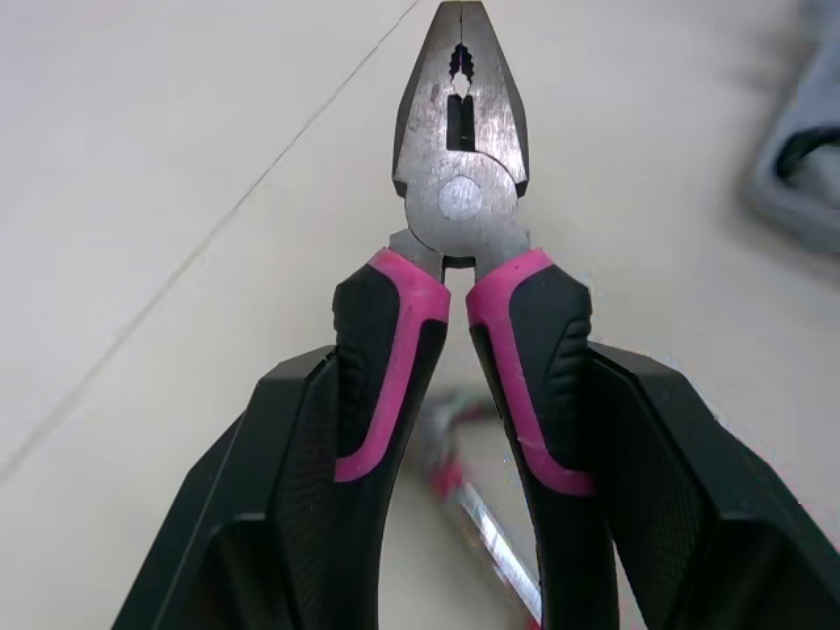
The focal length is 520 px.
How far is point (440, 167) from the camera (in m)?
0.108
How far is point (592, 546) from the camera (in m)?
0.075
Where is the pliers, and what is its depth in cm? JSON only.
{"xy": [460, 173], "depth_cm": 10.7}
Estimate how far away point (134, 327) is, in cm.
24.5
